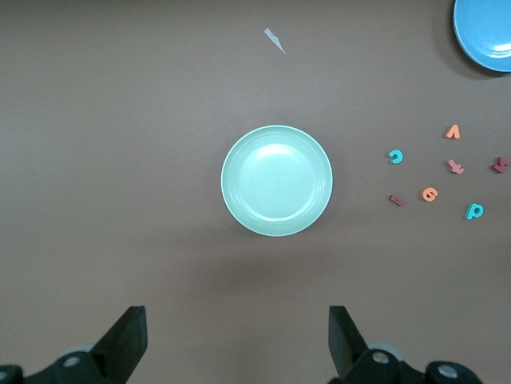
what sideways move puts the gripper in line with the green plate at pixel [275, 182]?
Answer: Right: 42mm
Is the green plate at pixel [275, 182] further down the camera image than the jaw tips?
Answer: No
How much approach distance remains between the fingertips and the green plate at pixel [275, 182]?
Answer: About 408mm
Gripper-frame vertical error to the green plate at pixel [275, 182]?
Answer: Up: 51mm
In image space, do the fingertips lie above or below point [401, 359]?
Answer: Above
